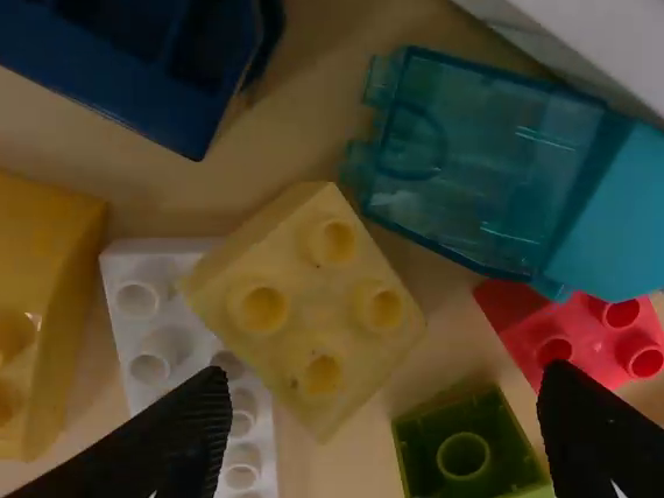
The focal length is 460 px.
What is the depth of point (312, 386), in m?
0.089
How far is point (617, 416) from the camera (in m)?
0.067
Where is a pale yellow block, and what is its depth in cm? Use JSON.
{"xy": [305, 310], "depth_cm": 8.7}
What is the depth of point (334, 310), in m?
0.089
